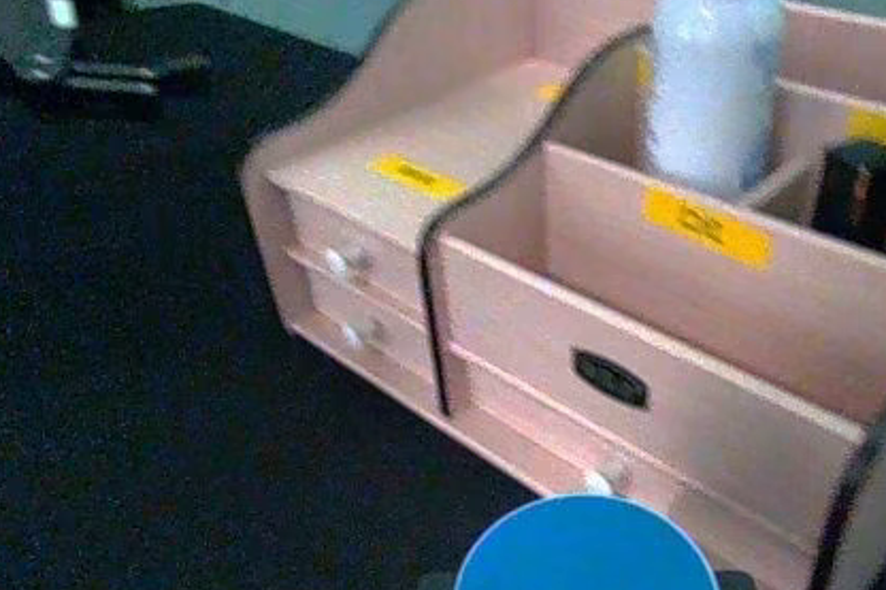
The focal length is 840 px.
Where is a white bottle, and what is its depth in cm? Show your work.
Pixel: (718, 11)
Edge pixels: (653, 32), (781, 41)
Size in pixels = √((781 − 653)² + (41 − 32)²) = 128 px
Physical size ≈ 4.2 cm
Depth = focal length × physical size / size in pixels = 840 × 4.2 / 128 = 27.6 cm
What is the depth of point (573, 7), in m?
0.420
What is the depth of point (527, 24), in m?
0.441
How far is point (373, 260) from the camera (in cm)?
34.2
